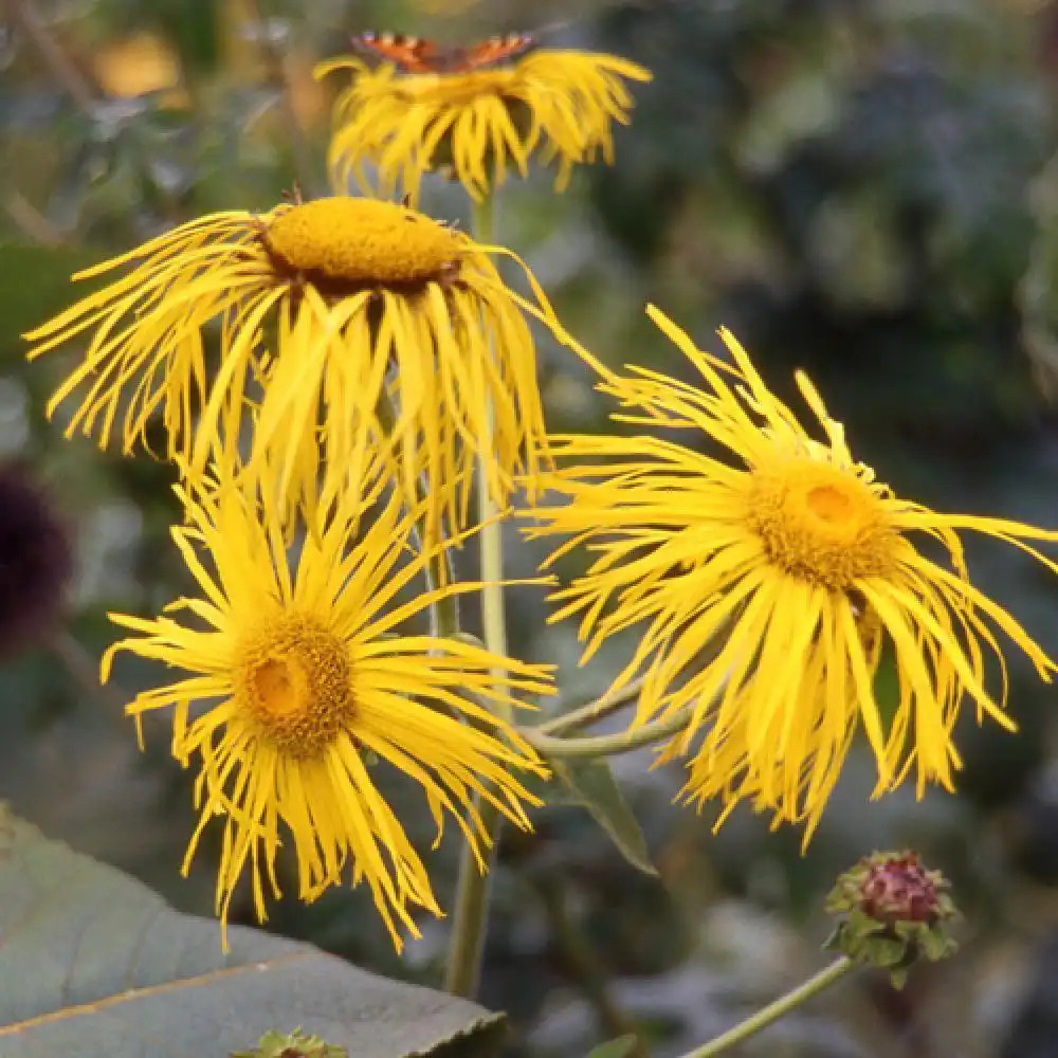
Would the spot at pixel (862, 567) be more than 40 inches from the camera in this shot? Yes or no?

No

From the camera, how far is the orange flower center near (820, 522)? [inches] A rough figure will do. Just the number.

20

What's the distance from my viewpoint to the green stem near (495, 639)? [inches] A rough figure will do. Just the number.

22

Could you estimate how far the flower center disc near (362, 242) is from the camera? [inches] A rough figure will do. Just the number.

19

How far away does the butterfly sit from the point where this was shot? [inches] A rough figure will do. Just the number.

26

